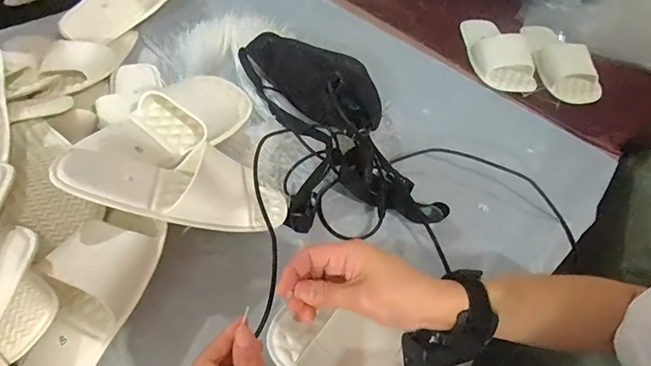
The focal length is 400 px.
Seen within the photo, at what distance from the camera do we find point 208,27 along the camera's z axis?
2.580 ft

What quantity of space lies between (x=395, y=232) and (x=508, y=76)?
1.386ft

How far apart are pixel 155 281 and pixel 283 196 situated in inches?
7.42

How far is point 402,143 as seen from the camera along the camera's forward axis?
63.1 cm

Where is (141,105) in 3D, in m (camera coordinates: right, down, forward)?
(-0.249, -0.104, 0.545)

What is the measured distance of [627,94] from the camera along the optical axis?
805mm

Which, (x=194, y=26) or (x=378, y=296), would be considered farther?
(x=194, y=26)

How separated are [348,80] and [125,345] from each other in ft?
1.459

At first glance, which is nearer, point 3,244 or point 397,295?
point 397,295

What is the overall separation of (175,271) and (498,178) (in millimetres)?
459

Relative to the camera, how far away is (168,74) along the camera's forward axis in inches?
27.53

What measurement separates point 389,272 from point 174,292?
0.286 m

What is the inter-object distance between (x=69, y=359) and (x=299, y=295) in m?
0.246

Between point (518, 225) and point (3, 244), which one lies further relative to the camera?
point (518, 225)

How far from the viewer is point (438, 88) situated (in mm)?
758

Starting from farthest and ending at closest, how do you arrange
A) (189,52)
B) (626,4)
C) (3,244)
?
1. (626,4)
2. (189,52)
3. (3,244)

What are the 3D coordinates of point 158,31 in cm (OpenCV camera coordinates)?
(-32.5, -29.5, 78.3)

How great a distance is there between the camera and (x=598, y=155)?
0.662 meters

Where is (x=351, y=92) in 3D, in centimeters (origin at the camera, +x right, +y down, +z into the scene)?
(3.8, -13.4, 59.8)

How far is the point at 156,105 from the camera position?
555mm

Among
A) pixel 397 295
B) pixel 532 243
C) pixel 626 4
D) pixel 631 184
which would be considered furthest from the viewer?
pixel 626 4

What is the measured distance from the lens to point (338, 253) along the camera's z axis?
320mm

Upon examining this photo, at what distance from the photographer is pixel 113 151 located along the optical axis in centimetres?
47.4
